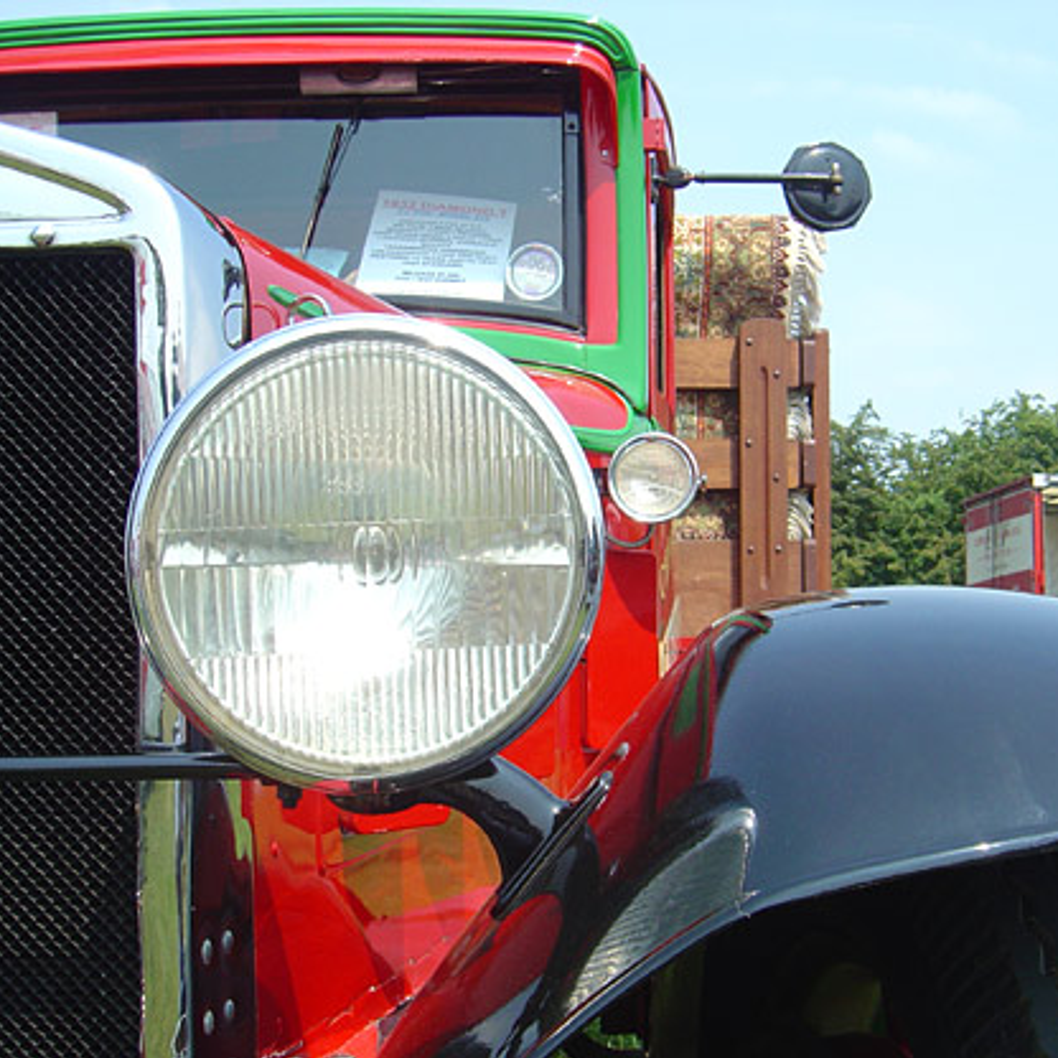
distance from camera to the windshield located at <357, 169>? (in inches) roughly 95.9 in
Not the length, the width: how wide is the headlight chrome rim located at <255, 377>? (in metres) roughly 0.281 m
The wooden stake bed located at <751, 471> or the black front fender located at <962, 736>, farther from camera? the wooden stake bed
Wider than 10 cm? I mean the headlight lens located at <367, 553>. yep
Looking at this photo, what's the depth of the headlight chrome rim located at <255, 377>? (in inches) roughly 52.1 in
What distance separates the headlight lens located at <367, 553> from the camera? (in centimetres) roughly 134.2 cm
